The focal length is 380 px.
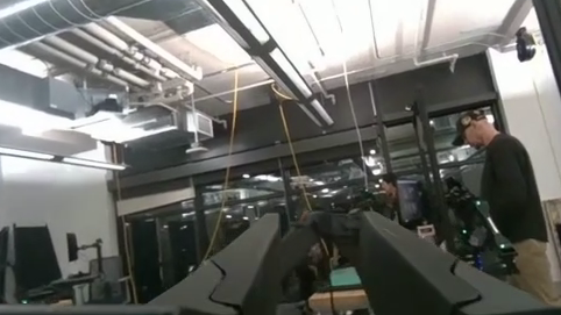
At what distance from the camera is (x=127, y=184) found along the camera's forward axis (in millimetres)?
5458

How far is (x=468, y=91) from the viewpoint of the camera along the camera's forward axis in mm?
4545

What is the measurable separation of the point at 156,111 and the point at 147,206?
4.553 ft

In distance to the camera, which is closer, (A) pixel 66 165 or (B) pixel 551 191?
(B) pixel 551 191

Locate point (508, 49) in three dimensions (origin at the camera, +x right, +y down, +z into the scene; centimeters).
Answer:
(262.9, -125.0, 426.9)

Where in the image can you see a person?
(509, 212)

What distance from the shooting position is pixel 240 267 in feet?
0.232

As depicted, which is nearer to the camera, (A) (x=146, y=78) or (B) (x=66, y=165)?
(A) (x=146, y=78)

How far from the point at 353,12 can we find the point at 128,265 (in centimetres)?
427.7

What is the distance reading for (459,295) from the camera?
2.34 inches

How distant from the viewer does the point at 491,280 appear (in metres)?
0.065

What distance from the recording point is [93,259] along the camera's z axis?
4.584 meters

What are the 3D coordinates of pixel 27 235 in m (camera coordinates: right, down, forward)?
(-2.472, 0.763, 3.702)

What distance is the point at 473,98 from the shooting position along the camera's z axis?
450.9 cm

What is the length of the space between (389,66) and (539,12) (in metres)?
4.134

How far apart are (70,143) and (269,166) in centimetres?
251.2

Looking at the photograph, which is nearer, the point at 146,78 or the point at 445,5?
the point at 445,5

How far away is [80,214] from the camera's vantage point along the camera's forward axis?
474.9 cm
